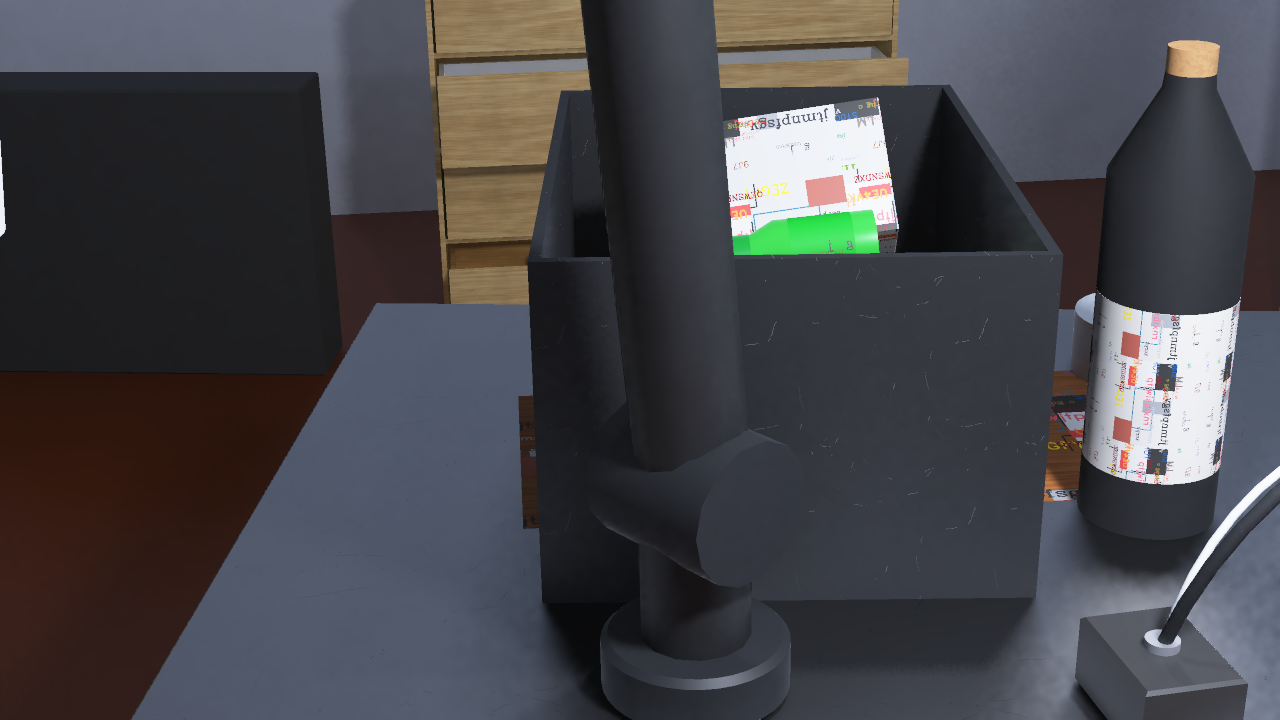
Euclidean the point at (293, 172)–the bottle at pixel (1166, 309):
2.36 metres
nearer item, the point at (700, 23) vs the bottle at pixel (1166, 309):
the point at (700, 23)
d_depth(the point at (1018, 42), the point at (889, 423)):
3.30 metres
real distance the point at (95, 189) to the point at (700, 23):
2.66 metres
closer to camera (the point at (95, 189) vs the point at (827, 701)):
the point at (827, 701)
the point at (293, 172) depth from viewpoint:
3.20 metres
the point at (681, 452) depth (from camera):
0.89 metres
the point at (889, 423)–the point at (827, 701) distance:
0.17 metres
